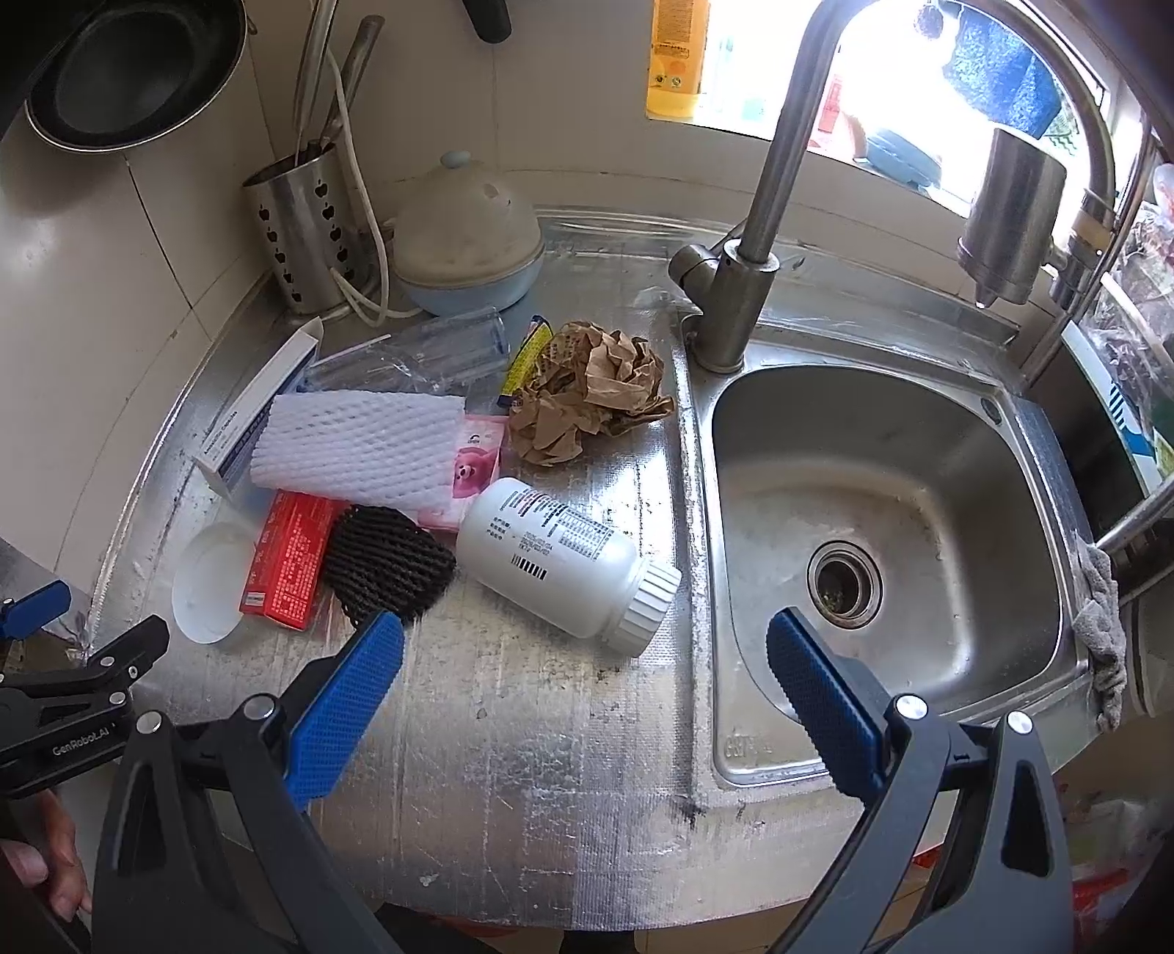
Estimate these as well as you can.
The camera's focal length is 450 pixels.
Treating the picture as a map oriented with north at the top, which is further south: the round white plastic lid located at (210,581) or the tap? Answer in JSON.
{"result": "the round white plastic lid"}
The round white plastic lid would end up on which side, right or left, if the picture were turned through 360°? Answer in JSON.
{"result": "left"}
If the round white plastic lid were shoved to the left across the picture, would it head toward the edge or the middle? Answer in JSON.
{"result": "the edge"}
Claim one: the white plastic bottle located at (548,558) sits left of the tap. Claim two: the white plastic bottle located at (548,558) sits right of the tap. Which claim is true, the first claim or the second claim? Answer in JSON.
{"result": "the first claim"}
Which side of the white plastic bottle located at (548,558) needs a block so the tap can't slide sideways into it, left or right, from the camera's view? Answer in JSON.
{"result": "right"}
